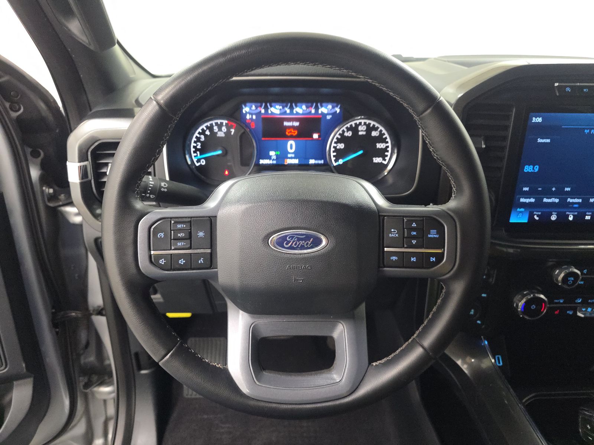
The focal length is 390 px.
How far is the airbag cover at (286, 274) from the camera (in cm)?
40.8
